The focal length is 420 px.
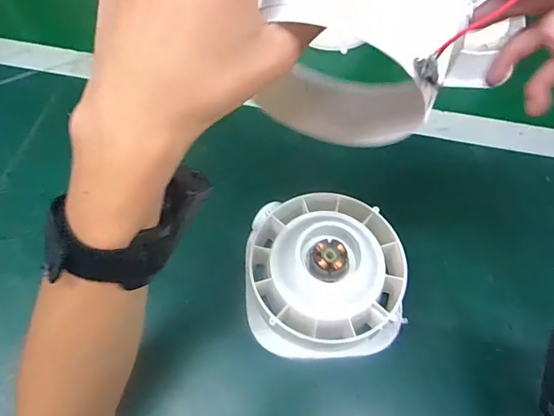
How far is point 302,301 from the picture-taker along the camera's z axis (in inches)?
13.30

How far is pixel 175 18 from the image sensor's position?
0.16m

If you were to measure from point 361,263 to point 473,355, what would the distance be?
0.450 ft

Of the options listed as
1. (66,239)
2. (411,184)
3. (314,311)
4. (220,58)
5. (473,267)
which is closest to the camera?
(220,58)

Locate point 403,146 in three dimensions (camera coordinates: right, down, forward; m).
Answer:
(0.136, -0.066, 0.459)

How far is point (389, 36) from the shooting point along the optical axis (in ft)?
0.61

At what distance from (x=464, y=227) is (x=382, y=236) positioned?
0.12 meters

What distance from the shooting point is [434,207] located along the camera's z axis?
451mm

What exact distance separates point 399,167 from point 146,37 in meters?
0.35

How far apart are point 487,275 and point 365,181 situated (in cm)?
15.4

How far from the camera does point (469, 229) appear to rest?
0.43 metres

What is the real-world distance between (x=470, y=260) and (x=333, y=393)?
0.46 metres

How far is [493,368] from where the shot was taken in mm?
366

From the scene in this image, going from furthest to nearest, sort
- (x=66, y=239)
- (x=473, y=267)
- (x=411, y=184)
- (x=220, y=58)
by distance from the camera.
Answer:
1. (x=411, y=184)
2. (x=473, y=267)
3. (x=66, y=239)
4. (x=220, y=58)

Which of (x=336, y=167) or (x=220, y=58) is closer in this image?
(x=220, y=58)

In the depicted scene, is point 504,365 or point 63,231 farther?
point 504,365

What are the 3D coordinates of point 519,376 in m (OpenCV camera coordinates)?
(0.203, 0.141, 0.359)

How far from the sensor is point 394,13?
185mm

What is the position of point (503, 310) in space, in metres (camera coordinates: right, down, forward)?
(0.206, 0.093, 0.390)

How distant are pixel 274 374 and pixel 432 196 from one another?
49.4cm

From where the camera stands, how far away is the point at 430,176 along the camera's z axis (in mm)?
451

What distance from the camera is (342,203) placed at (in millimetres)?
380
